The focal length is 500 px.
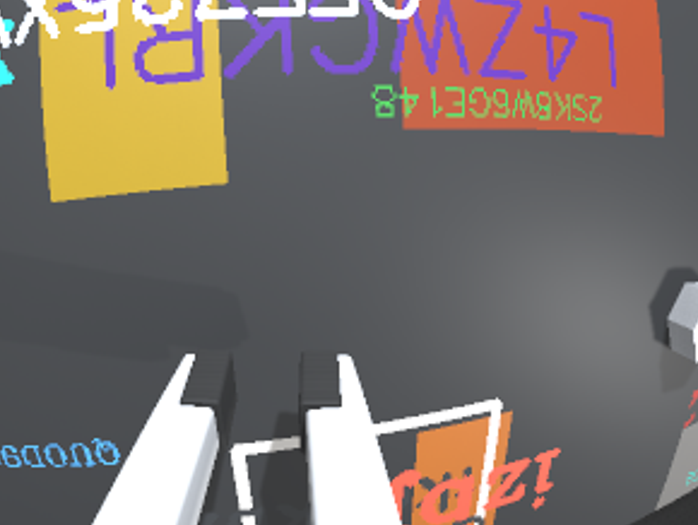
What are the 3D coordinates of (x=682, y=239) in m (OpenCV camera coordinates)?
(0.118, -0.008, 0.151)

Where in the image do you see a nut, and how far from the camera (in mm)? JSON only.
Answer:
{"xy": [694, 314], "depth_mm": 147}

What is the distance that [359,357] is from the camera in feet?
0.413

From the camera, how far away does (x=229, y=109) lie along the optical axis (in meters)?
0.104

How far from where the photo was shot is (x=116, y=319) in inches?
4.22

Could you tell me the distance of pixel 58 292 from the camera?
0.335 ft

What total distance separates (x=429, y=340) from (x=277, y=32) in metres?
0.085

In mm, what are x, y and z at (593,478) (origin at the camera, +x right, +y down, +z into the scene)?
(96, 83, 167)

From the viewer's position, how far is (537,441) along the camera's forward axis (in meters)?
0.152

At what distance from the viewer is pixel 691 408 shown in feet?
0.581

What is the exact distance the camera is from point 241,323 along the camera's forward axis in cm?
11.6

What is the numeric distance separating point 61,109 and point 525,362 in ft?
0.460

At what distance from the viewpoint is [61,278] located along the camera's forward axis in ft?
0.333
